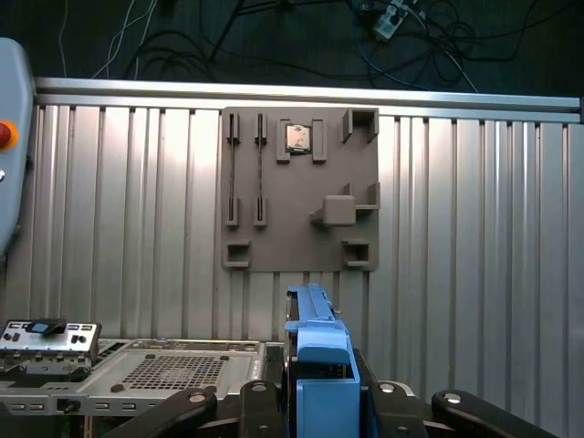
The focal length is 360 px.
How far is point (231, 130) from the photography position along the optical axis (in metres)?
0.46

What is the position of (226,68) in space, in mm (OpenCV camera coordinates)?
(-238, -566, 1313)

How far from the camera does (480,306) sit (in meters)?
0.48

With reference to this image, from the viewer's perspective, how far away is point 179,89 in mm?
482

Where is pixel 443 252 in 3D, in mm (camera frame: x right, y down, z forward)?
(204, 38, 486)

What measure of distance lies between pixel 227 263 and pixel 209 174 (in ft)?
0.41

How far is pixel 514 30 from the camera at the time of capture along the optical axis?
1344mm

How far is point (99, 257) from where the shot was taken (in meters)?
0.47

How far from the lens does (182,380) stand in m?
0.34

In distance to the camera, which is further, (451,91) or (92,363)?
(451,91)

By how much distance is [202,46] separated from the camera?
131.5 cm

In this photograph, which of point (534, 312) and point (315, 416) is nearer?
point (315, 416)

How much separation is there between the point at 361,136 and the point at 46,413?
0.44 metres

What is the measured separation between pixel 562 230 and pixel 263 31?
119.3 cm

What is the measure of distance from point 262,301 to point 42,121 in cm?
37.8

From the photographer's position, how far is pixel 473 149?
0.49 meters

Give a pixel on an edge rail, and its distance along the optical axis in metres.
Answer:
[301,88], 0.486 metres

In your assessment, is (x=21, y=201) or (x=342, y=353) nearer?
(x=342, y=353)
